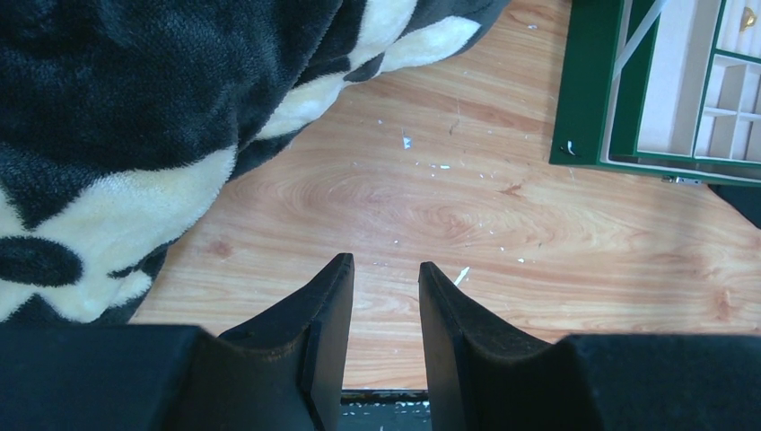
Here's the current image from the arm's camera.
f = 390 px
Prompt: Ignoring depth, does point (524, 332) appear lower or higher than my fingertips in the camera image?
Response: Point (524, 332) is lower in the camera image.

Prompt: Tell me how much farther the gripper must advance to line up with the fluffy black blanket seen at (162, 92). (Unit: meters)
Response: The remaining forward travel before the fingers are even with the fluffy black blanket seen at (162, 92) is 0.024 m.

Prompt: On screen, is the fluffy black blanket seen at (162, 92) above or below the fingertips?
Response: In the 2D image, the fluffy black blanket seen at (162, 92) is above the fingertips.

